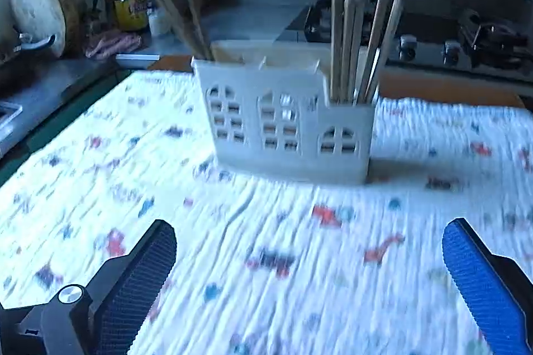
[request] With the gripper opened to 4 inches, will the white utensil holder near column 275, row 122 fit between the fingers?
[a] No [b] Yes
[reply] [a] No
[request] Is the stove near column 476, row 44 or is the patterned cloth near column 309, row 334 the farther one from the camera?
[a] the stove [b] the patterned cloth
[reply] [a] the stove
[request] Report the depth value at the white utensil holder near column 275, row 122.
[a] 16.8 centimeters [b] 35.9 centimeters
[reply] [b] 35.9 centimeters
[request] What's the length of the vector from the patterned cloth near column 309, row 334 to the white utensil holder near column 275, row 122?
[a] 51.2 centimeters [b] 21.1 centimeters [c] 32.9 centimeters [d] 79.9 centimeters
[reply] [b] 21.1 centimeters
